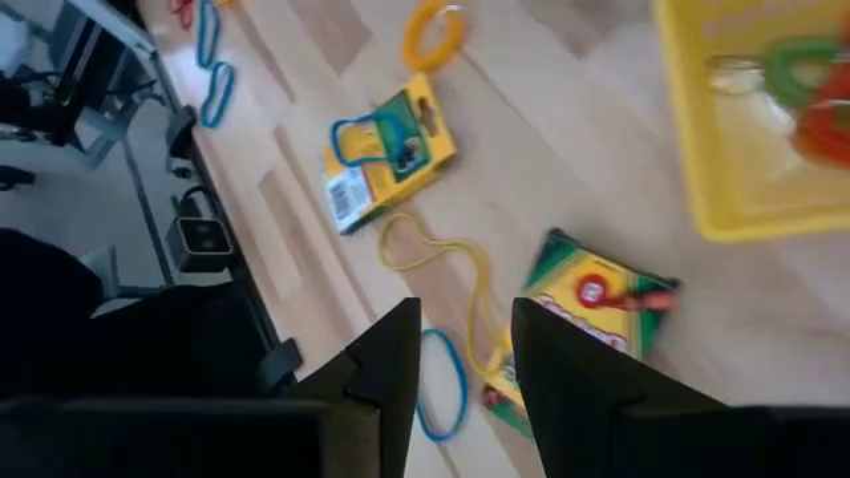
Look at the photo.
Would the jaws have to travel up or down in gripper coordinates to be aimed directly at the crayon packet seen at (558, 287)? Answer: Down
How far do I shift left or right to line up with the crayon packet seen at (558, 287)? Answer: Right: 61 mm
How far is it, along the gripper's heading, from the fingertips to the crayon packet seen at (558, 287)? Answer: 114 mm
